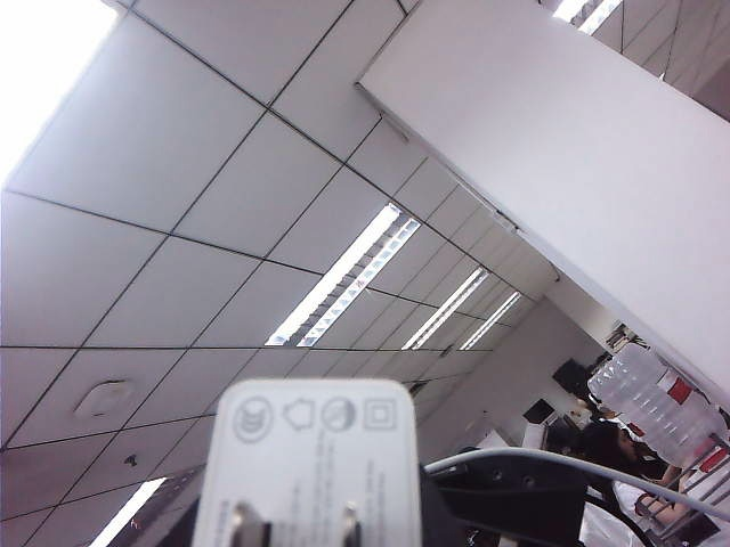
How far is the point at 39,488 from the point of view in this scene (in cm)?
251.1

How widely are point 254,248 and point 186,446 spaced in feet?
5.483

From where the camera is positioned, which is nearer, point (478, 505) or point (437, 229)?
point (478, 505)

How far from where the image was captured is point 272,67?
5.599 ft

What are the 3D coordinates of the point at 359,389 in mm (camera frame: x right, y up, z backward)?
(-2, -20, -90)

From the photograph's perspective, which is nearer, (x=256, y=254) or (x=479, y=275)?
(x=256, y=254)

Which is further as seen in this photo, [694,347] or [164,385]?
[164,385]

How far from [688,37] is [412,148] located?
8.587ft

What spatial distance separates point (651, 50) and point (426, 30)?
8.043 feet

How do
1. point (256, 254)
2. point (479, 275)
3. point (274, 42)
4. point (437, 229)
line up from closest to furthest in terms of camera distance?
point (274, 42), point (256, 254), point (437, 229), point (479, 275)

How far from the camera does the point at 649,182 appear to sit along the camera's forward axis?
1.473 meters

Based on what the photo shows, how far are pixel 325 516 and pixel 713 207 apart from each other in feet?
5.275

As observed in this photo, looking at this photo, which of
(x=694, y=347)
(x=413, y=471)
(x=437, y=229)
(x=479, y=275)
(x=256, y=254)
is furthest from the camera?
(x=479, y=275)

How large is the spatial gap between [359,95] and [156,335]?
135.2 centimetres

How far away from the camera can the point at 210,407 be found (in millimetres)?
3120

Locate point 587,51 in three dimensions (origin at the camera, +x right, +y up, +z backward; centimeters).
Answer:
(65.0, 66.3, -156.8)

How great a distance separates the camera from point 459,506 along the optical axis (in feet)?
0.572

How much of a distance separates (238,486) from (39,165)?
5.353 feet

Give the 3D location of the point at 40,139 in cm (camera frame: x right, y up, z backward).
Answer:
(-87.2, 34.9, -137.0)

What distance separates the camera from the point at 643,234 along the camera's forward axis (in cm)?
148.2

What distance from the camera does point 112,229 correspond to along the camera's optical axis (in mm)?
1730

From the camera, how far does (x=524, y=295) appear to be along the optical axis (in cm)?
583.2

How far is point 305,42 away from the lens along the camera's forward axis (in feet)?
5.670
